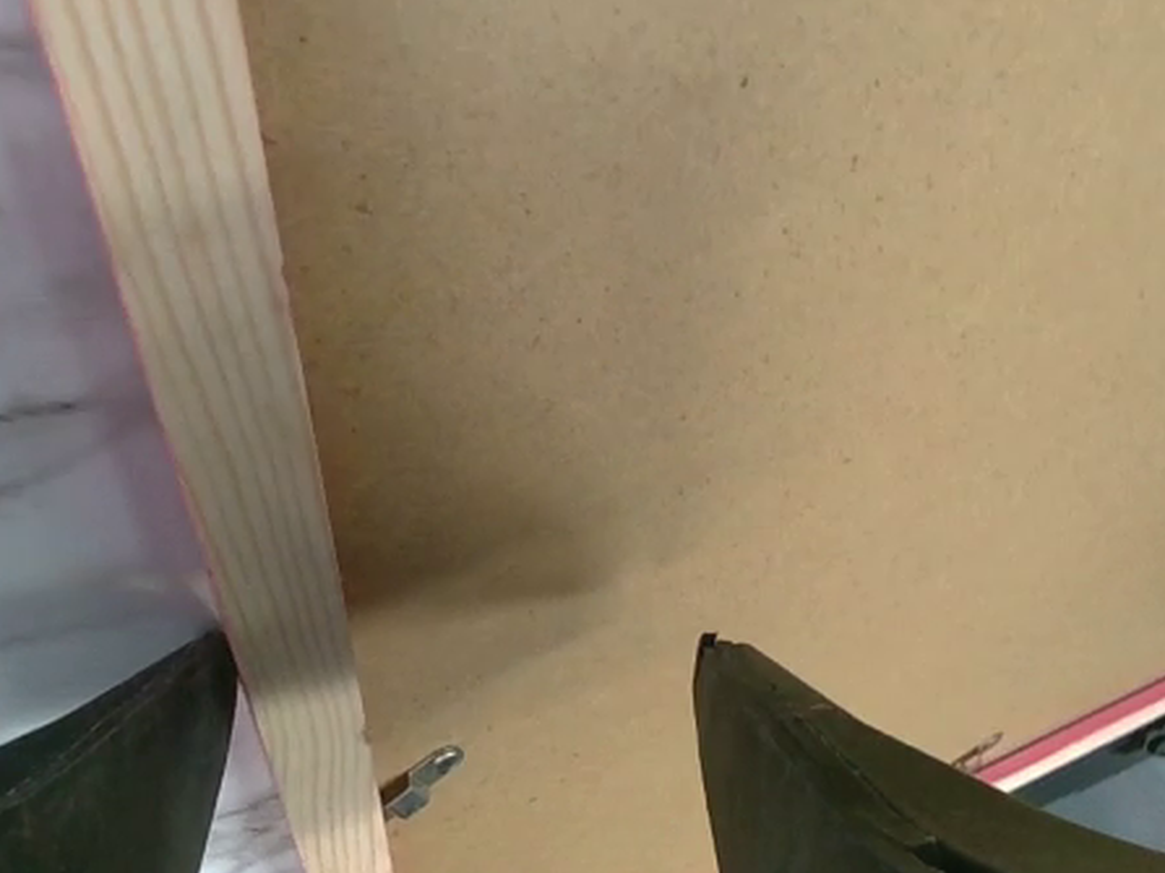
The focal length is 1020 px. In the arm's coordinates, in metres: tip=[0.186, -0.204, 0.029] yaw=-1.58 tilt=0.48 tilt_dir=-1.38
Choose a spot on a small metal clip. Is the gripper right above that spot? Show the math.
Small metal clip: at (400, 793)
Going straight down, the gripper lands at: (440, 615)
Offset right in the image ≈ -0.010 m
Offset up in the image ≈ -0.044 m
Image right, in the arm's axes = (cos(yaw), sin(yaw)) = (cos(-1.58), sin(-1.58)) = (-0.009, -1.000)
Image up, in the arm's axes = (-sin(yaw), cos(yaw)) = (1.000, -0.009)
Move = offset right · image right + offset up · image up = -0.010 · (-0.009, -1.000) + (-0.044) · (1.000, -0.009) = (-0.044, 0.010) m
Target = tip + move = (0.186, -0.204) + (-0.044, 0.010) = (0.142, -0.194) m
Length of the move = √((-0.044)² + 0.010²) = 0.045 m
Lined up (within 0.02 m)? 0.045 ≥ 0.02, so no
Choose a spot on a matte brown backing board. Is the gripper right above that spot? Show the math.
Matte brown backing board: at (835, 285)
Going straight down, the gripper lands at: (440, 615)
Offset right in the image ≈ 0.063 m
Offset up in the image ≈ 0.042 m
Image right, in the arm's axes = (cos(yaw), sin(yaw)) = (cos(-1.58), sin(-1.58)) = (-0.009, -1.000)
Image up, in the arm's axes = (-sin(yaw), cos(yaw)) = (1.000, -0.009)
Move = offset right · image right + offset up · image up = 0.063 · (-0.009, -1.000) + 0.042 · (1.000, -0.009) = (0.041, -0.063) m
Target = tip + move = (0.186, -0.204) + (0.041, -0.063) = (0.227, -0.267) m
Length of the move = √(0.041² + (-0.063)²) = 0.075 m
Lined up (within 0.02 m)? 0.075 ≥ 0.02, so no
